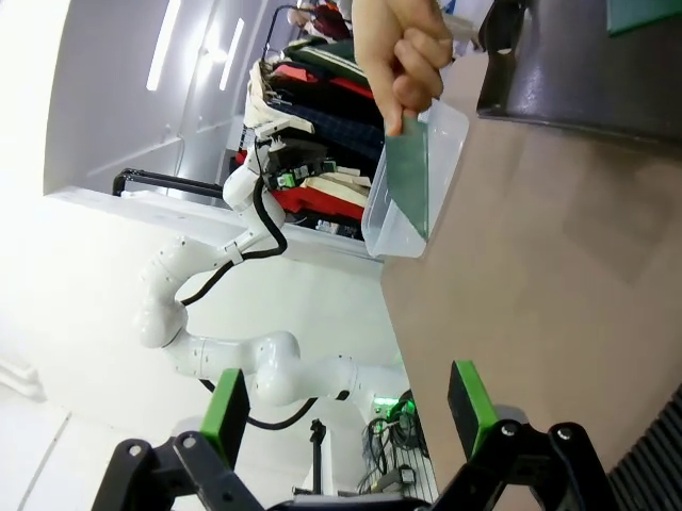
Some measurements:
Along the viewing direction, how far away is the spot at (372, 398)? About 36.6 inches.
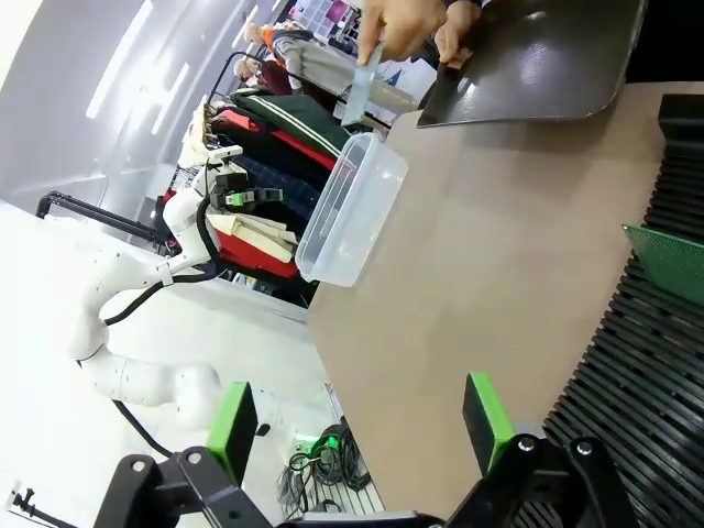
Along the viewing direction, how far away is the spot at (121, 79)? About 112.7 inches.
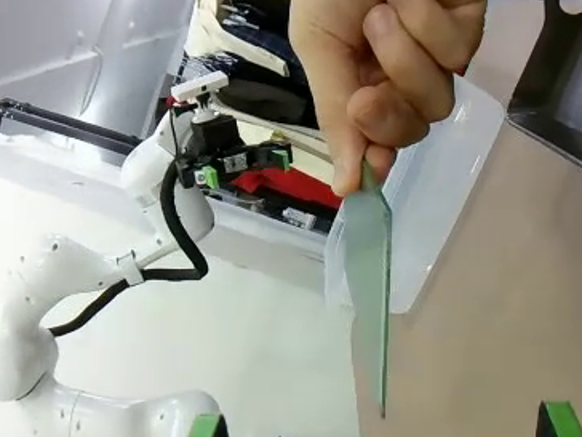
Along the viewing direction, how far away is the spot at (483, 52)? About 30.9 inches.
